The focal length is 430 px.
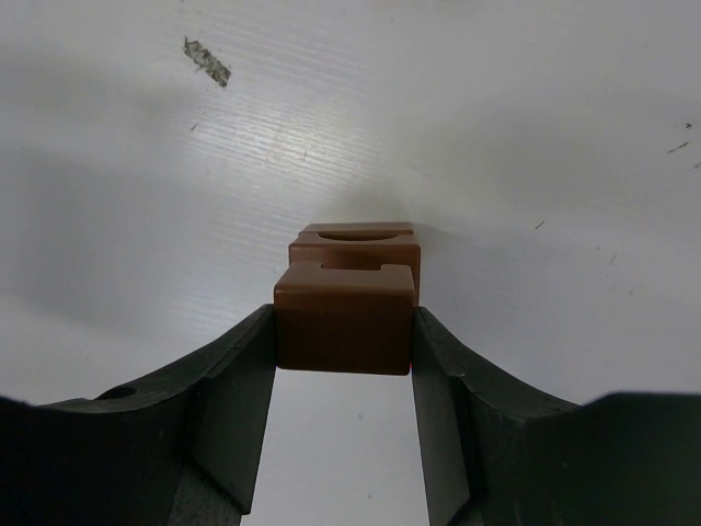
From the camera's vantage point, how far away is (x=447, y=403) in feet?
0.258

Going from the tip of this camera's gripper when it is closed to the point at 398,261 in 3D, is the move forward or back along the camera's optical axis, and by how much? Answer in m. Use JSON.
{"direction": "forward", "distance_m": 0.040}

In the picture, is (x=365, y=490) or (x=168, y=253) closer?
(x=168, y=253)

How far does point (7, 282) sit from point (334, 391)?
0.222 meters

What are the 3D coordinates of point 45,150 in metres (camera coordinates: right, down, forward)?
(-0.187, -0.065, 0.252)

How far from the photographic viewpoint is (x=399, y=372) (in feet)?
0.455

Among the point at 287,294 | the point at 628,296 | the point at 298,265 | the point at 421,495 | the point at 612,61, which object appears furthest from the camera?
the point at 421,495

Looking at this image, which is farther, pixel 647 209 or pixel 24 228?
pixel 24 228

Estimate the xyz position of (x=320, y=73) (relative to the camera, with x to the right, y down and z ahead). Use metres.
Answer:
(-0.022, -0.100, 0.231)

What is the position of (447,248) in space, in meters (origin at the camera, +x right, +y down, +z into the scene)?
(0.050, -0.007, 0.248)

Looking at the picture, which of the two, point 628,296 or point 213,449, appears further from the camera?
point 628,296

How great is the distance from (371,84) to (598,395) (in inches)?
8.99

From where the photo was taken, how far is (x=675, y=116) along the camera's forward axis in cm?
22.3

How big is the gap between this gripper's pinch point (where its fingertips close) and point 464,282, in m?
0.123

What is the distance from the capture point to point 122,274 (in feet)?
0.875

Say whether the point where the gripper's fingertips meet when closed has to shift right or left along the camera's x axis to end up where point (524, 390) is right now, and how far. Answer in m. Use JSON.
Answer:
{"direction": "right", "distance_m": 0.035}

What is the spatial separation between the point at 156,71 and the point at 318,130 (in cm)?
9.6

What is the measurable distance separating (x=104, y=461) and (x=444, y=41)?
233 millimetres

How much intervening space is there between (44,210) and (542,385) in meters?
0.324

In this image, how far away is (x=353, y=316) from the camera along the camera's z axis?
13.3 centimetres

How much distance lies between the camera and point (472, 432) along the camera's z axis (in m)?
0.063

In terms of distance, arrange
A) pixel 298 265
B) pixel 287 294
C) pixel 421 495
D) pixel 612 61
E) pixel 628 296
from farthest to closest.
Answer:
1. pixel 421 495
2. pixel 628 296
3. pixel 612 61
4. pixel 298 265
5. pixel 287 294

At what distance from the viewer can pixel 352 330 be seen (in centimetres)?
13.4

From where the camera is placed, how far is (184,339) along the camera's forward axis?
0.274 m

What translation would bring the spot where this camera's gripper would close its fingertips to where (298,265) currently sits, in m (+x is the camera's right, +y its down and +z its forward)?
(-0.016, -0.017, 0.006)

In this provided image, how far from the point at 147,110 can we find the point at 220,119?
43 millimetres

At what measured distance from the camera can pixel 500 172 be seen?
23.6 cm
